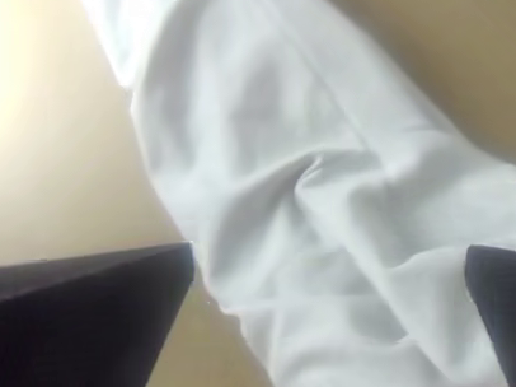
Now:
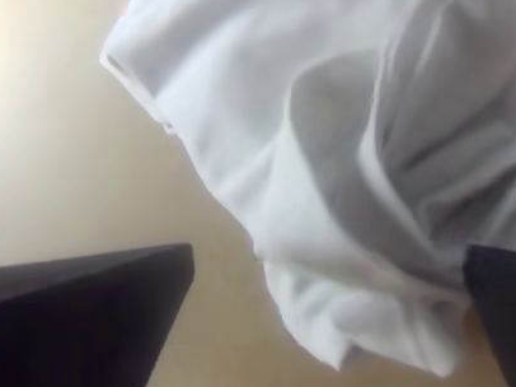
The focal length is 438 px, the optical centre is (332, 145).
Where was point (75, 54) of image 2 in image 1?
[126, 170]
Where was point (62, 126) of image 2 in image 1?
[106, 247]
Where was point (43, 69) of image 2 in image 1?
[87, 172]
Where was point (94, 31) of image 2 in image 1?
[150, 152]
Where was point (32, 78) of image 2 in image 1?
[73, 176]
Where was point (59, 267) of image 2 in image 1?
on the gripper
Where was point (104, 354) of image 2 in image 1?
on the gripper
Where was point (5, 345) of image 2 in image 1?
on the gripper
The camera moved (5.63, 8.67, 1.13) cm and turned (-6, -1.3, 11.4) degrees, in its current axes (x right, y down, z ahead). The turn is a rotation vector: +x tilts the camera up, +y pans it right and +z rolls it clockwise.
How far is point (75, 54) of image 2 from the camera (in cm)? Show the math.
In image 1: (126, 170)
Lens distortion: too large to triangulate
Depth ≈ 29.0 cm
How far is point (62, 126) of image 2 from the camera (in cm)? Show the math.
In image 1: (106, 247)
Lens distortion: too large to triangulate
Depth ≈ 27.6 cm
